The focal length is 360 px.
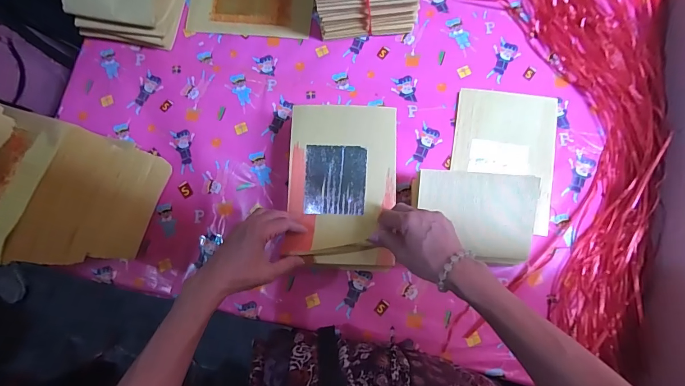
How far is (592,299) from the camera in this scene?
530 millimetres

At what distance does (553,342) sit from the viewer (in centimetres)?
32.7

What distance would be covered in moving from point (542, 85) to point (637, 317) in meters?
0.378

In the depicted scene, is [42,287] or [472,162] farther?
[42,287]

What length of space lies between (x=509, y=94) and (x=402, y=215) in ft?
1.112

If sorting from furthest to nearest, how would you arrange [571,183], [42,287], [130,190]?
[42,287] → [571,183] → [130,190]

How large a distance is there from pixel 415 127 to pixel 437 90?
78 millimetres

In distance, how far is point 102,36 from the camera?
64.0 centimetres

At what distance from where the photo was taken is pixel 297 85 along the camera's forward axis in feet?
2.081

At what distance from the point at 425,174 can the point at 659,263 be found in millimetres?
366

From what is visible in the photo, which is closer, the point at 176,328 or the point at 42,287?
the point at 176,328

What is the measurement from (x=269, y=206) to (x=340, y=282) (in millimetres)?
170

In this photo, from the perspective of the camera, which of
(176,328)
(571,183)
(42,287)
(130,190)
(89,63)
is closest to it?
(176,328)

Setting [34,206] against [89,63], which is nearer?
[34,206]

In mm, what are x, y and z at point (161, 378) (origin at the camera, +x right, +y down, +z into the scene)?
(-171, 174, 341)

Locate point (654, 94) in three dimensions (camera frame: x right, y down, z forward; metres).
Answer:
(0.490, -0.155, 0.570)

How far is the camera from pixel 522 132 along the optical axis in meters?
0.603

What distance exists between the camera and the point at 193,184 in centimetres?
60.8

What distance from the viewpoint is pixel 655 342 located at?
498mm

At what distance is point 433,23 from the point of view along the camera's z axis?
64.0cm

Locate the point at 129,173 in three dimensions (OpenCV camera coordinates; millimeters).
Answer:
(-298, -27, 507)

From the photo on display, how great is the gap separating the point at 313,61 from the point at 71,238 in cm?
44.9

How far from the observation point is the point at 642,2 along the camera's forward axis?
2.034 feet
